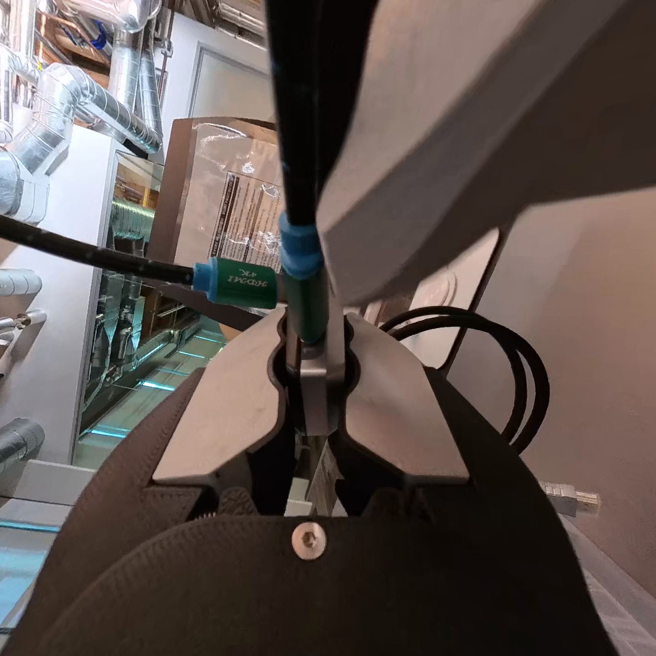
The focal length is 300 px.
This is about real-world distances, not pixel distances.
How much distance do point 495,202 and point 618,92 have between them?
1.2 centimetres

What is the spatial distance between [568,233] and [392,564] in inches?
15.05

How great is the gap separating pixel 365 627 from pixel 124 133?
3.54m

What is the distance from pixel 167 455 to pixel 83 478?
3.65 meters

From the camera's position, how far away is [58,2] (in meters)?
2.21

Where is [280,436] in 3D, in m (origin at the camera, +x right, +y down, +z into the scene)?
(-0.012, 0.027, 0.071)

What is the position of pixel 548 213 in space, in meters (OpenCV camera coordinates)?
(0.247, -0.128, 0.346)

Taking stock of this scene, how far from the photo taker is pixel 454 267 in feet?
1.59

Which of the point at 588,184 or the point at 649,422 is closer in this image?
the point at 588,184

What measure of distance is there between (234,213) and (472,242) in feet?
1.43

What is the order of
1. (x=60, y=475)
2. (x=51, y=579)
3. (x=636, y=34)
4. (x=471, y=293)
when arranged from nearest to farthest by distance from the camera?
(x=636, y=34) → (x=51, y=579) → (x=471, y=293) → (x=60, y=475)

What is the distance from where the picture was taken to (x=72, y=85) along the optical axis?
1986 mm

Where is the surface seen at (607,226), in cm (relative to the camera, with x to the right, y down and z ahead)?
(25.2, -9.2, 28.0)

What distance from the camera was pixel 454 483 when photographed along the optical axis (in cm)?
6.3

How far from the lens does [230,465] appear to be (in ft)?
0.21

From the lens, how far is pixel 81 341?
98.28 inches

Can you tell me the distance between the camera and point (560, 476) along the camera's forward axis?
254 millimetres

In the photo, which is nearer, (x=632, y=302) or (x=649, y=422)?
(x=649, y=422)

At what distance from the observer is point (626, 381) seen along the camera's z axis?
0.761 feet

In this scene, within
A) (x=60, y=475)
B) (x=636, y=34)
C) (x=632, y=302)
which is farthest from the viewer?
(x=60, y=475)

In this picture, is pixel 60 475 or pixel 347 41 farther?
pixel 60 475

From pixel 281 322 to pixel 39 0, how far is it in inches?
153.98

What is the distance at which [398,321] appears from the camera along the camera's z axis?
217 millimetres
